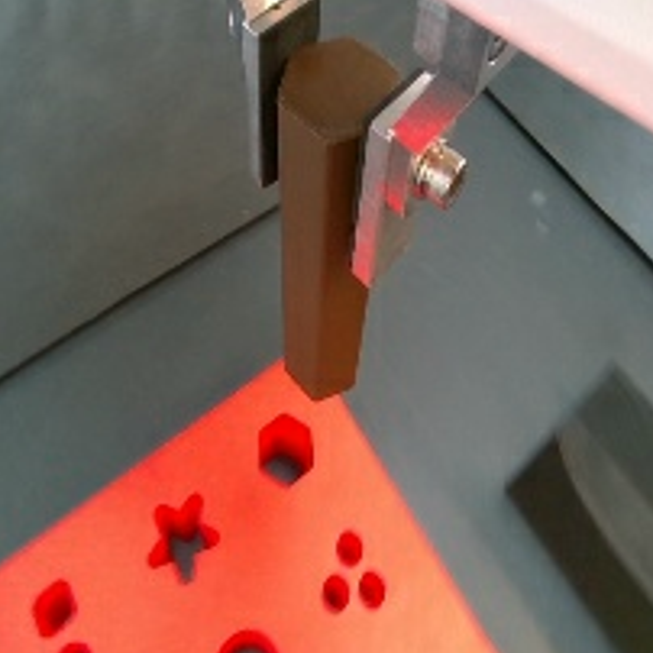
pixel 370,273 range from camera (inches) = 5.5
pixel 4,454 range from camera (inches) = 13.1
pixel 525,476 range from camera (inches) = 14.2
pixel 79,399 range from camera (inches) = 14.0
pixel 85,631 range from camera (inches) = 10.0
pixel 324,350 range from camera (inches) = 7.2
